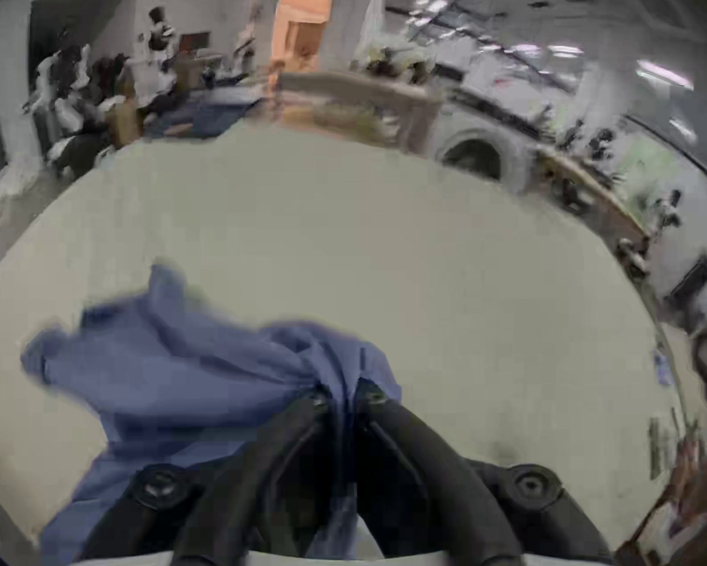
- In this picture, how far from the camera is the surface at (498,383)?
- Roughly 285 mm.
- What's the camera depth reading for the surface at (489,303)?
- Roughly 376 mm.
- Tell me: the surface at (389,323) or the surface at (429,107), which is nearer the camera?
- The surface at (389,323).
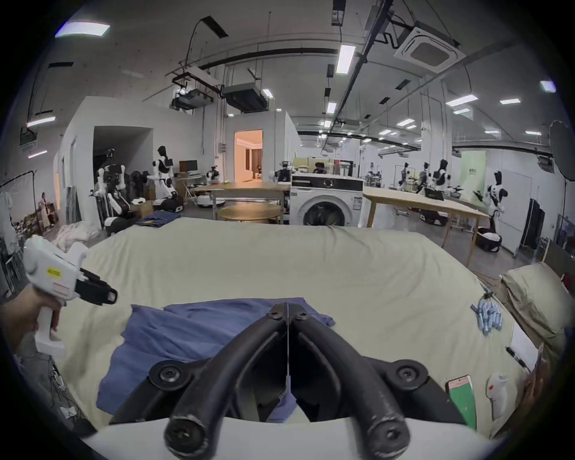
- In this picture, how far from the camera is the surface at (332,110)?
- Roughly 5712 mm.
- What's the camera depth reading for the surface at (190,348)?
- Roughly 239 mm.
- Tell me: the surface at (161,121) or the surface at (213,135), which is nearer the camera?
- The surface at (161,121).
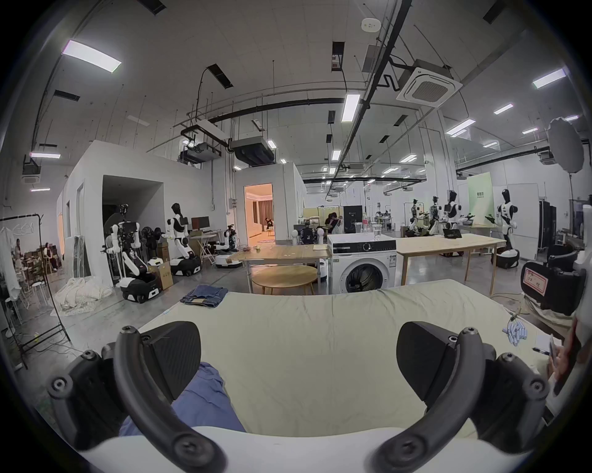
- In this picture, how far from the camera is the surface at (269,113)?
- Roughly 5616 mm.
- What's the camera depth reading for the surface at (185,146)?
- Roughly 4481 mm.
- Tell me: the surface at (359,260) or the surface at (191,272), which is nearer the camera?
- The surface at (359,260).
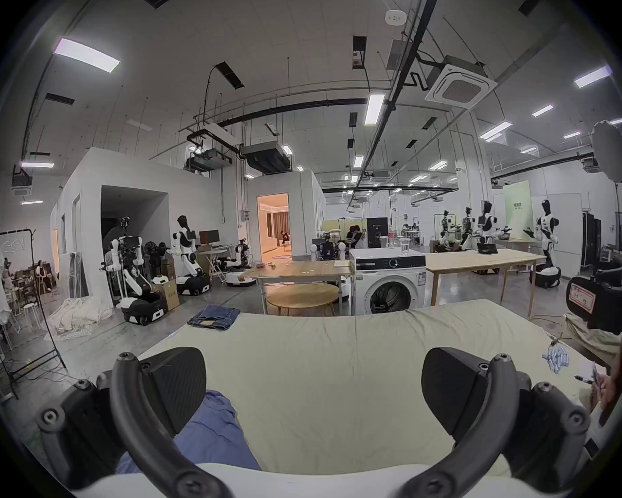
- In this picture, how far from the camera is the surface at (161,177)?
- Roughly 3620 mm.
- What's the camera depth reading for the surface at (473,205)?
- Roughly 4729 mm.
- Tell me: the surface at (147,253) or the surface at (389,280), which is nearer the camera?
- The surface at (389,280).
